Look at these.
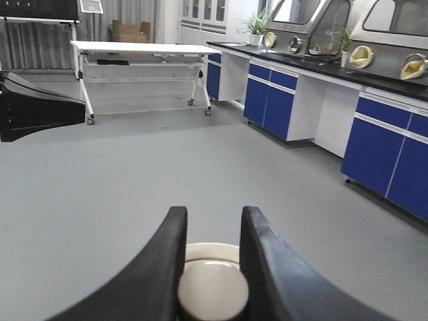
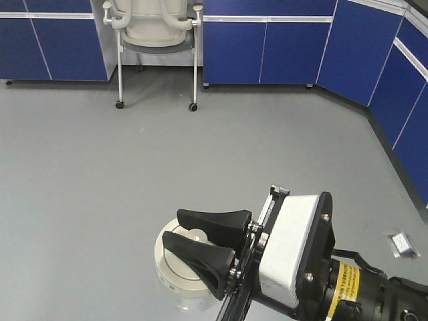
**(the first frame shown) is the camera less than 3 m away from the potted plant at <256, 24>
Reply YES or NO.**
NO

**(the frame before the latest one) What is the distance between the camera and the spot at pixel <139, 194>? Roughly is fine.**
~2.1 m

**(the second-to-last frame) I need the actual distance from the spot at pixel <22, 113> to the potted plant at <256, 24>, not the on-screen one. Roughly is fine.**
~4.0 m

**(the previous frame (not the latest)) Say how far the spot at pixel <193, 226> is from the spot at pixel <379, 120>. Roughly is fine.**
~1.4 m

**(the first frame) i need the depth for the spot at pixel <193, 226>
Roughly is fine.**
~1.8 m

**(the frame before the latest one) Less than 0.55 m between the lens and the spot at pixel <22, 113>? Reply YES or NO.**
YES

